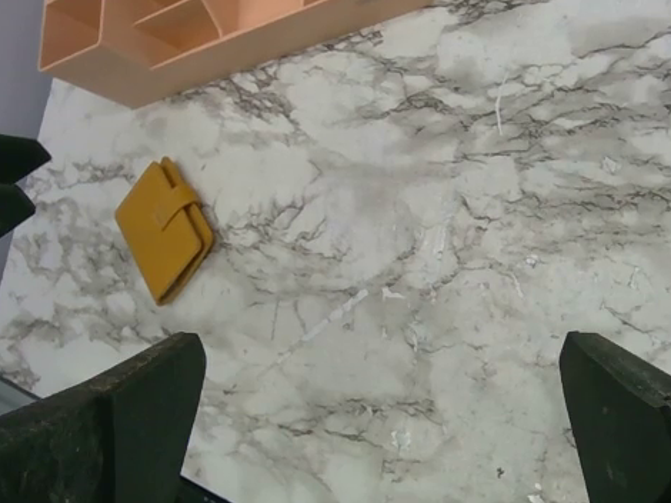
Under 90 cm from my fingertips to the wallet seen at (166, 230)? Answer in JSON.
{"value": true}
